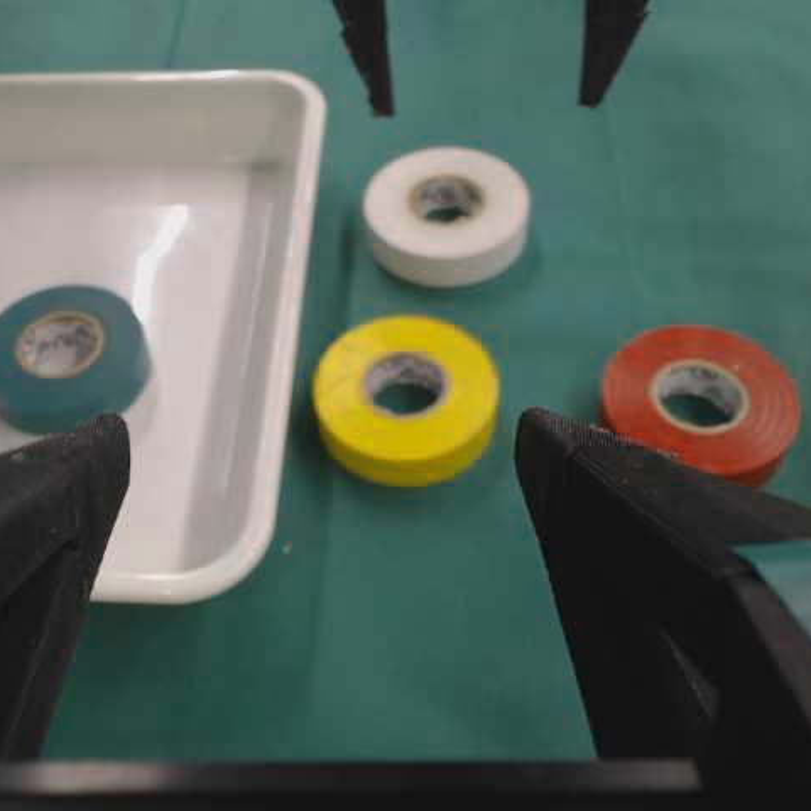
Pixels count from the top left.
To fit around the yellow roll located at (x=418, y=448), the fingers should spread 0.073 metres.
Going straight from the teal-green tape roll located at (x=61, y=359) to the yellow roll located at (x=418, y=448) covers 0.164 metres.
